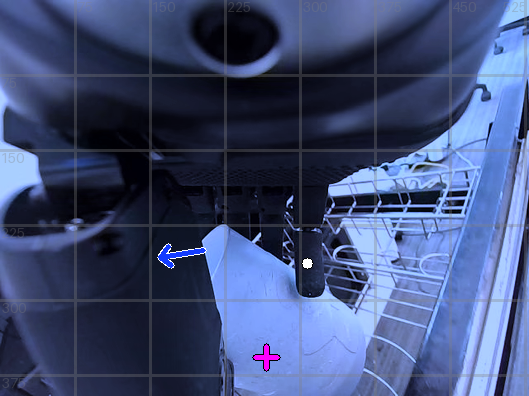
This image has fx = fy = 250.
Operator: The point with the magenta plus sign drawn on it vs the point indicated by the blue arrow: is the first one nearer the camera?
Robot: Nope.
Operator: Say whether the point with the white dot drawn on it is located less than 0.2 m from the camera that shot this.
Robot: Yep.
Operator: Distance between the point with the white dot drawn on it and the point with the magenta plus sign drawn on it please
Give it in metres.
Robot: 0.051 m.
